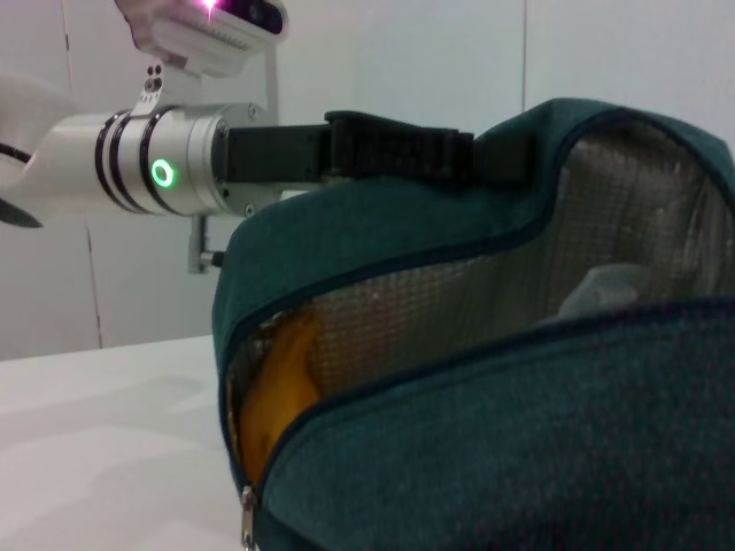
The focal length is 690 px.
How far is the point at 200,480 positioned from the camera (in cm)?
45.3

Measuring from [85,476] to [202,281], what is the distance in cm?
94.6

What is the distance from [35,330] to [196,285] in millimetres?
299

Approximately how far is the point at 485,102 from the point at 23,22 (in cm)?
89.1

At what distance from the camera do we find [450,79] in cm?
73.0

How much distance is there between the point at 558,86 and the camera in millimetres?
589

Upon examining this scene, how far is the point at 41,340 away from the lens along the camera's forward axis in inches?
51.36

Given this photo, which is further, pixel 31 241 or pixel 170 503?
pixel 31 241

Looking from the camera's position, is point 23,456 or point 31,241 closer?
point 23,456

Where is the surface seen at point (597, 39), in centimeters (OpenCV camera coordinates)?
(17.3, -18.5, 54.4)

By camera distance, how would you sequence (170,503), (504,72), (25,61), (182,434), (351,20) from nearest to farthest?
(170,503)
(182,434)
(504,72)
(351,20)
(25,61)

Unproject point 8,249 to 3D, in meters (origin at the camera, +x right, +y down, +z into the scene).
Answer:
(-0.654, -0.050, 1.253)

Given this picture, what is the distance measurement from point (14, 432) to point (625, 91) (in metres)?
0.519

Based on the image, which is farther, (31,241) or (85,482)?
(31,241)

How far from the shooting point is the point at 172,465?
47.3 centimetres

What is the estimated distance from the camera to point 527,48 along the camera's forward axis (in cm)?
61.6

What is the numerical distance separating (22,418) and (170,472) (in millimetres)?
158

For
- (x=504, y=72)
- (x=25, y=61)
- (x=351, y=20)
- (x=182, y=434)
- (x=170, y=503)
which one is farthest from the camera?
(x=25, y=61)

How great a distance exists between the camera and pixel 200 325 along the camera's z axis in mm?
1399

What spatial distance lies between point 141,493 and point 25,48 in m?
1.016

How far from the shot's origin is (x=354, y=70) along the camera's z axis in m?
0.935

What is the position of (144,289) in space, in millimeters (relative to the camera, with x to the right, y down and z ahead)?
(-443, 23, 1340)

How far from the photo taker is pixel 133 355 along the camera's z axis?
2.276ft
